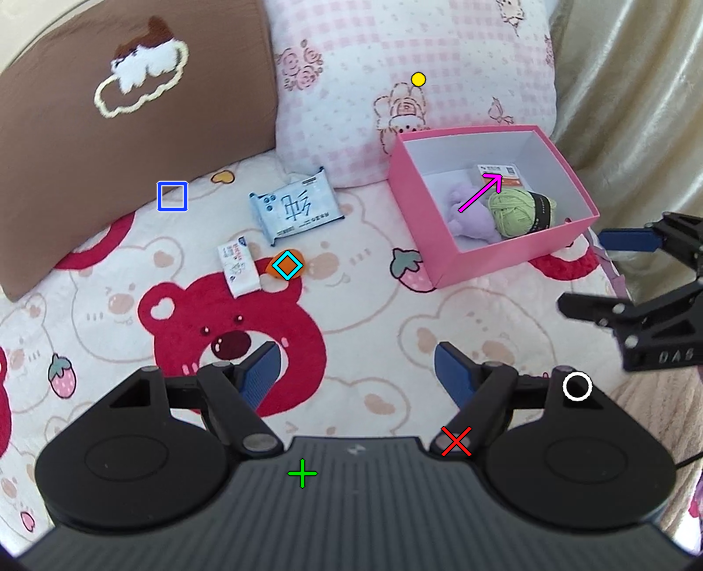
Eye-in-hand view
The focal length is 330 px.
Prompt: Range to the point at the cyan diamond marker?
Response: 428 mm

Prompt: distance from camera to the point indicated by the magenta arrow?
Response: 510 mm

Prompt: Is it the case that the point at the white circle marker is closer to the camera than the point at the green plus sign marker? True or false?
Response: false

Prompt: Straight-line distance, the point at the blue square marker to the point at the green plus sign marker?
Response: 532 mm

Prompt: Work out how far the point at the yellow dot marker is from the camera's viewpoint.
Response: 458 mm

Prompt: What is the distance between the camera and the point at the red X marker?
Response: 60 mm

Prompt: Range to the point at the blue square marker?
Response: 471 mm

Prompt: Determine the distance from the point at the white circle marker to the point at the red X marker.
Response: 46 mm

